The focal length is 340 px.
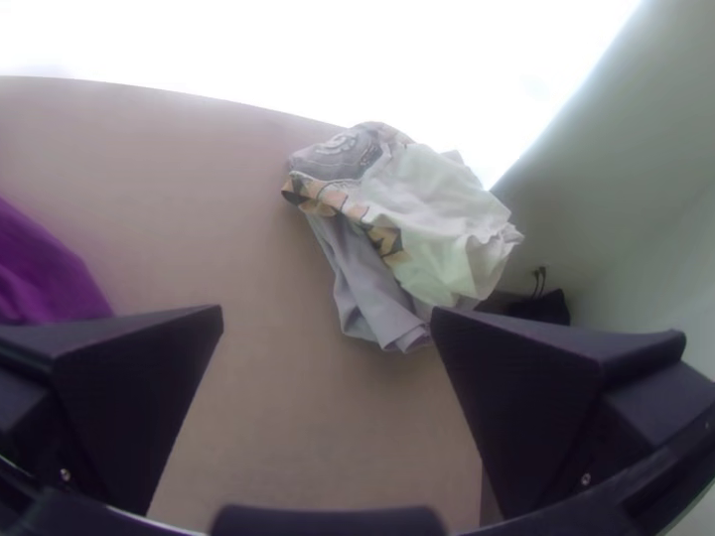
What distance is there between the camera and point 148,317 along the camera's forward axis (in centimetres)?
7.2

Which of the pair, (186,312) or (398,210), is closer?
(186,312)

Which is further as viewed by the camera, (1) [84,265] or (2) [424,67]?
(2) [424,67]

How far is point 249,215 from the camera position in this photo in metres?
0.403

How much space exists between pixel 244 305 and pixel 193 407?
0.408ft

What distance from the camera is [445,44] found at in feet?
1.858

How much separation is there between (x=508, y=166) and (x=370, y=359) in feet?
2.393

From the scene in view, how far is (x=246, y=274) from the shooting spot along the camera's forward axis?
0.368 m

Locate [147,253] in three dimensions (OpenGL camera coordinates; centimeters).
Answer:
(-23.5, 1.1, -33.2)

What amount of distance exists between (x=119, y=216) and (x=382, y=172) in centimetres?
32.9

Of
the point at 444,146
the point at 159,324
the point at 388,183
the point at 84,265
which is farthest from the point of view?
the point at 444,146

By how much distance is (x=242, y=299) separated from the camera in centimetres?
35.3

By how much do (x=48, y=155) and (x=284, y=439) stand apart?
0.497 meters

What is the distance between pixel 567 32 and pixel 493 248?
578 millimetres

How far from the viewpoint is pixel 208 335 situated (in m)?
0.095

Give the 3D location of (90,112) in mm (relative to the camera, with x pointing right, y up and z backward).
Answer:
(-424, 236, -377)

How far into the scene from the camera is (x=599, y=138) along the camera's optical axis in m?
0.726

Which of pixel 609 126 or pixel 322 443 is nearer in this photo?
pixel 322 443

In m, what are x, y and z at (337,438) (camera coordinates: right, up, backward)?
(-0.018, -0.176, -0.320)

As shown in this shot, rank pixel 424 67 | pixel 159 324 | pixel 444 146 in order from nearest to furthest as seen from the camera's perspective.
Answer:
pixel 159 324, pixel 424 67, pixel 444 146

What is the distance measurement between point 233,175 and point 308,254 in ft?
0.494

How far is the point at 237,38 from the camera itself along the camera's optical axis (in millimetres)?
552

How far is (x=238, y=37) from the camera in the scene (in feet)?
1.805
